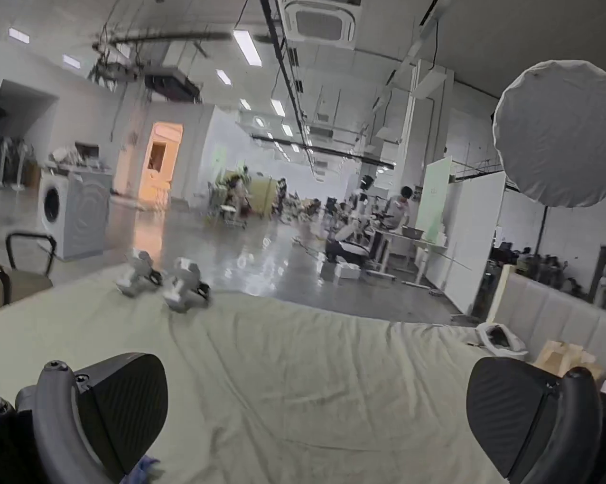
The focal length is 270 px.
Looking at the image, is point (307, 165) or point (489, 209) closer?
point (489, 209)

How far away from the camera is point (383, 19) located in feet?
13.757

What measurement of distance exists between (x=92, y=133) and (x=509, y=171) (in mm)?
8299

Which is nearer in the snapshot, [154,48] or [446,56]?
[446,56]

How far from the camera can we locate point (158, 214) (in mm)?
5310

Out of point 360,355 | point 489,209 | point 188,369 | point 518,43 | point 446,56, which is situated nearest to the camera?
point 188,369

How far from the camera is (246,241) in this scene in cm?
486.8

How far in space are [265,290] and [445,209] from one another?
332.0 centimetres

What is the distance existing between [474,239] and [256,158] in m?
6.267

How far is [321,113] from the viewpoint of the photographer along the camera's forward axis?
24.541 feet

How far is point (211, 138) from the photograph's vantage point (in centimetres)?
670.0

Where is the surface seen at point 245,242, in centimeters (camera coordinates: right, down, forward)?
(-103.3, 1.3, 474.7)

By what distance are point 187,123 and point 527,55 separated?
841.6cm

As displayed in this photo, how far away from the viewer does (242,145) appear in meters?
7.435

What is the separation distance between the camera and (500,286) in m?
1.212

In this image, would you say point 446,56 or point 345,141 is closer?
point 446,56

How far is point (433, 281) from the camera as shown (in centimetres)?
406.2

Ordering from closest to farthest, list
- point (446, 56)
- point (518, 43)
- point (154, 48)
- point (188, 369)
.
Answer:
point (188, 369) < point (518, 43) < point (446, 56) < point (154, 48)

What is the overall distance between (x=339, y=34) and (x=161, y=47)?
5.751m

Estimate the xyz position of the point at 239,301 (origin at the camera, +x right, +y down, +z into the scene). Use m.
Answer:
(-0.275, 0.258, 1.137)

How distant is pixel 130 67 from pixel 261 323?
7.797m

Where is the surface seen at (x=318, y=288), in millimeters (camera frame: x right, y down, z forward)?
(175, 555, 3145)

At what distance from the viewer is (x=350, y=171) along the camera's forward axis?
24.523ft
